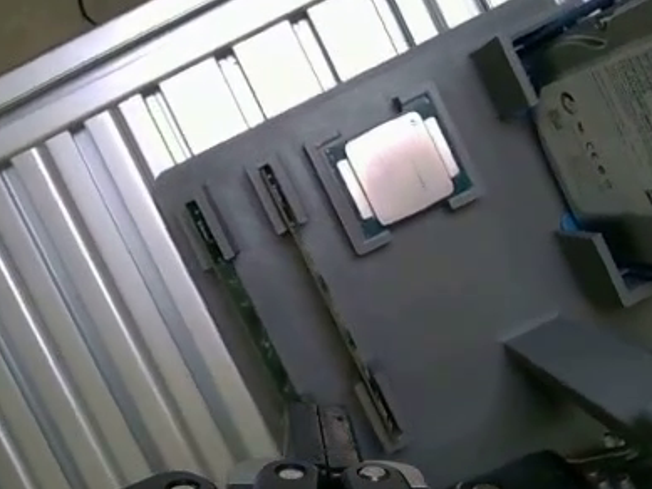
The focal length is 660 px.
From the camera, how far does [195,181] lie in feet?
1.012

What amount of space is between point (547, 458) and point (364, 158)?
151 millimetres

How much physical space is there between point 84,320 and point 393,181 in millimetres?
164

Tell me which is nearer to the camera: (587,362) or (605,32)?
(605,32)

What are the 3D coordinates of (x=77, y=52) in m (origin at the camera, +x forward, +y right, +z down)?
(0.306, -0.119, -0.092)

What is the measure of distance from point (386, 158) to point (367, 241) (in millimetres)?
39

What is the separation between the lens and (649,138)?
0.767 feet

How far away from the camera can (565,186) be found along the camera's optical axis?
1.009 feet

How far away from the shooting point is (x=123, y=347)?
0.319m

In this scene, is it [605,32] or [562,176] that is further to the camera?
[562,176]

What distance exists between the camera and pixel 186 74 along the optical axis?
1.024ft

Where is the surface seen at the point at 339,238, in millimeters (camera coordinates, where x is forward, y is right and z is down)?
(313, 6, -3)

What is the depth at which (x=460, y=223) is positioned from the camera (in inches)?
12.49

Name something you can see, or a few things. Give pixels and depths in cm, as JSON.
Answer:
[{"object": "processor chip", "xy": [403, 173], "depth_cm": 30.0}, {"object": "gray fixture", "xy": [465, 313], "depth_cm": 32.0}, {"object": "spare stick", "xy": [235, 302], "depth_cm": 29.1}, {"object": "ram", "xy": [322, 302], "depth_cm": 31.5}, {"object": "ribbed bench", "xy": [29, 327], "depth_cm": 31.4}]

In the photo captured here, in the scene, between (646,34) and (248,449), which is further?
(248,449)

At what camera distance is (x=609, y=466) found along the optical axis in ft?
0.895

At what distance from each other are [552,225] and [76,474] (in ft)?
0.859

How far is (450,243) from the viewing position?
317 mm
